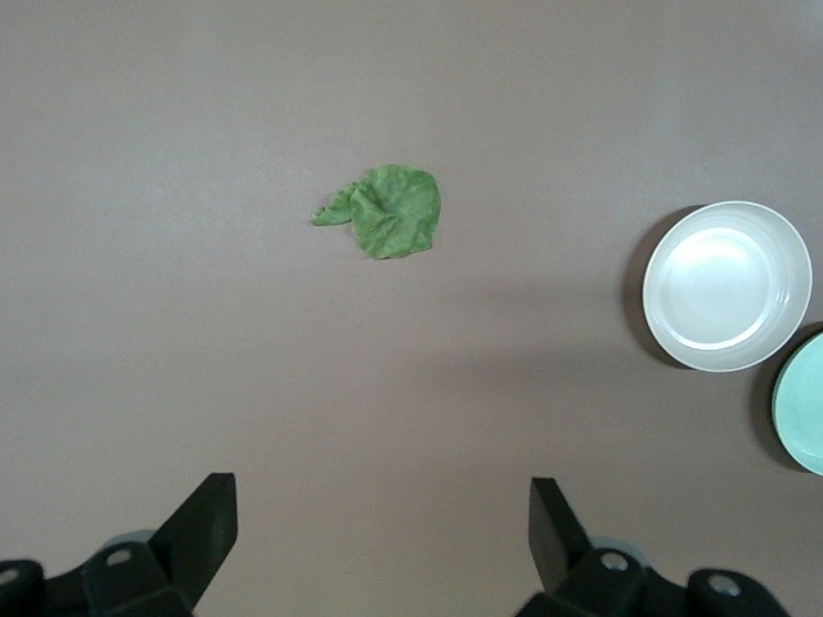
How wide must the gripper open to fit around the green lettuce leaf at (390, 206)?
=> 0.111 m
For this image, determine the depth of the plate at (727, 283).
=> 0.584 m
